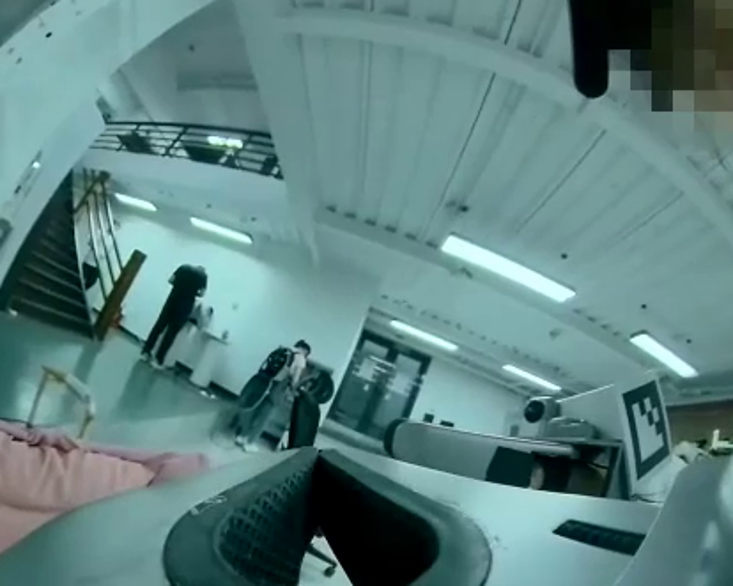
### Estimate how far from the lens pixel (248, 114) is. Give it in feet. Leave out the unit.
10.4

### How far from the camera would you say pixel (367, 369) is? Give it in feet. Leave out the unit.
16.2

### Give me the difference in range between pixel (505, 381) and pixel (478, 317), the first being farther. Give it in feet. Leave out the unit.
3.0

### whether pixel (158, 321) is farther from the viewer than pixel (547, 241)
yep

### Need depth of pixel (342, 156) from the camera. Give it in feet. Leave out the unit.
7.4

